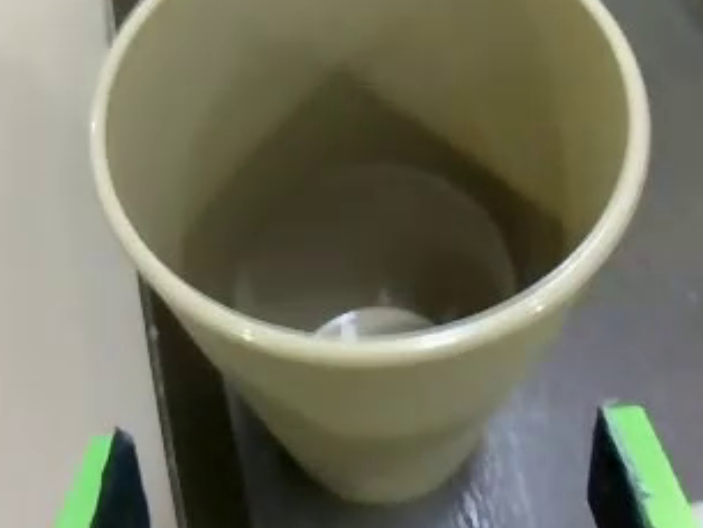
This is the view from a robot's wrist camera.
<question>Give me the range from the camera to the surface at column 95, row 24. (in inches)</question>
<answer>About 14.1 inches</answer>
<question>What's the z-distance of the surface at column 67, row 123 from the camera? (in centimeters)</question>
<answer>About 33.1 centimeters</answer>
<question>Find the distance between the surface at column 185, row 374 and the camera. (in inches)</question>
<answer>About 10.5 inches</answer>
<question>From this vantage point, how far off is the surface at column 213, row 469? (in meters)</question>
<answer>About 0.253 meters</answer>
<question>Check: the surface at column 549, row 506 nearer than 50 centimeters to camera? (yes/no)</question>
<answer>Yes</answer>
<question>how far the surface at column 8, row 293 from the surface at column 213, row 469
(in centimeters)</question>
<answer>About 10.7 centimeters</answer>
